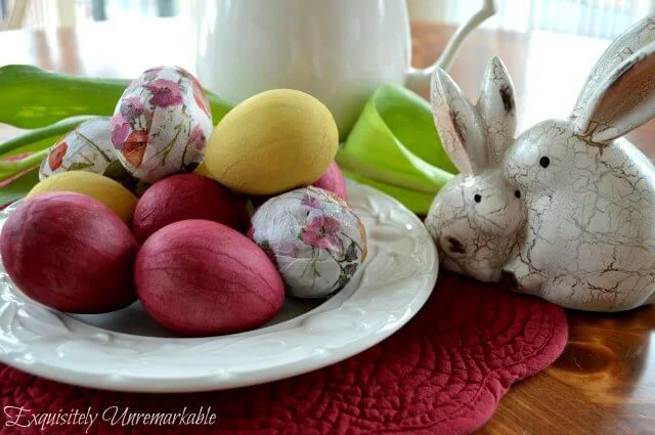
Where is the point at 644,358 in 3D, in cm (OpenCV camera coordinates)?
(16, 7, 39)

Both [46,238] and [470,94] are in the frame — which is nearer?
[46,238]

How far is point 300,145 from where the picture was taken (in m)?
0.42

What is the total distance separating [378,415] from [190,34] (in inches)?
30.6

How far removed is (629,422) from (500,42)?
0.76 m

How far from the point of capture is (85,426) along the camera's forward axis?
1.07 ft

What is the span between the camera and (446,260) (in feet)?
1.54

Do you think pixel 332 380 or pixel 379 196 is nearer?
pixel 332 380

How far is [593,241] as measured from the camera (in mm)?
410

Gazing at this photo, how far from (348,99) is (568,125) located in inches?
9.6

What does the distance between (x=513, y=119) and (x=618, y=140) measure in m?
0.06

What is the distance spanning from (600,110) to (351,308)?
16cm

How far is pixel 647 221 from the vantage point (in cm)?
40

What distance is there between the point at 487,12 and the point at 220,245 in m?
0.39

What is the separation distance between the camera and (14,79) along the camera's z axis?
0.56 meters

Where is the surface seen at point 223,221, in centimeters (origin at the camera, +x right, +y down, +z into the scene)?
(-6, 0, 42)

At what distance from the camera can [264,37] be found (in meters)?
0.60

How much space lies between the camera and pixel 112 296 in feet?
1.20

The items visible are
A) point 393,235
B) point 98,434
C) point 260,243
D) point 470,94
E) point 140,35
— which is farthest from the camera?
point 140,35

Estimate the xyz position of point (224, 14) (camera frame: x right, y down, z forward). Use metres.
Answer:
(-0.08, -0.16, 0.61)

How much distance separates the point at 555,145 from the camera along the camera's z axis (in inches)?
16.4

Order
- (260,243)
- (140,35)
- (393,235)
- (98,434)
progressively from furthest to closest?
(140,35) > (393,235) > (260,243) > (98,434)

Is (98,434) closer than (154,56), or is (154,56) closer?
(98,434)
